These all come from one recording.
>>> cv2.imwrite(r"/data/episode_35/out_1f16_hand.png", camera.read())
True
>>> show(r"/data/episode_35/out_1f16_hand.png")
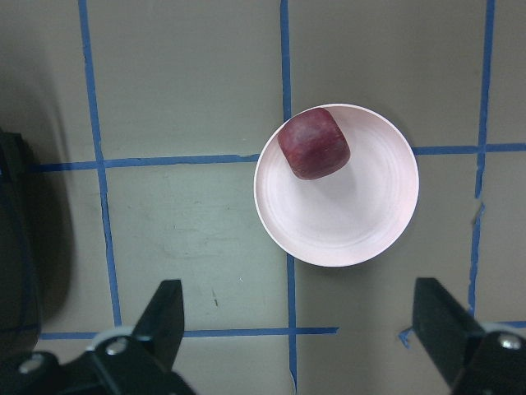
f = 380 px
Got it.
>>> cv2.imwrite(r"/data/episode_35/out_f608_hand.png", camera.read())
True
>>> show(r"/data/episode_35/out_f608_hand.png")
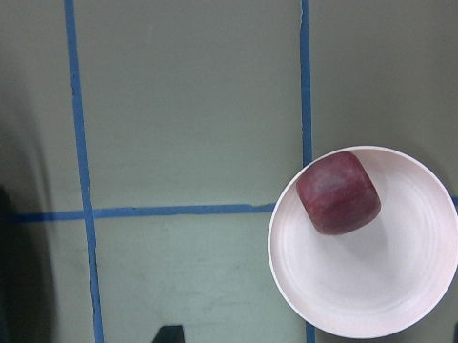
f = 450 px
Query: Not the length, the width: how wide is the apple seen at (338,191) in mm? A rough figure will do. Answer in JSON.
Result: {"result_mm": 65}
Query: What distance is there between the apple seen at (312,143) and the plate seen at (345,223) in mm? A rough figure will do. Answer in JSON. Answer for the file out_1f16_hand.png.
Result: {"result_mm": 135}
